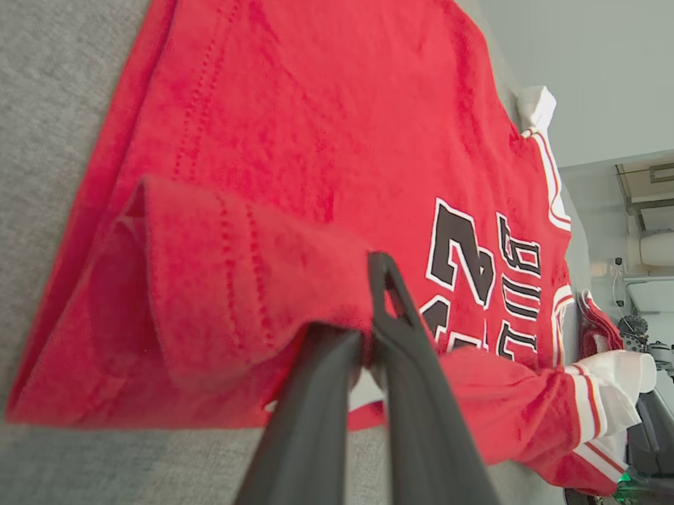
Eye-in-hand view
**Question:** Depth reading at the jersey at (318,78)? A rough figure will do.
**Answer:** 15 centimeters.

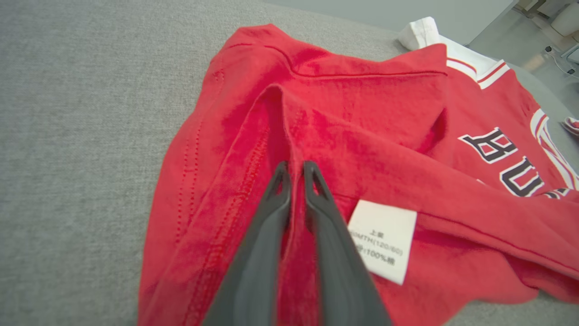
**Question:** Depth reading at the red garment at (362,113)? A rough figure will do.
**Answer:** 15 centimeters.

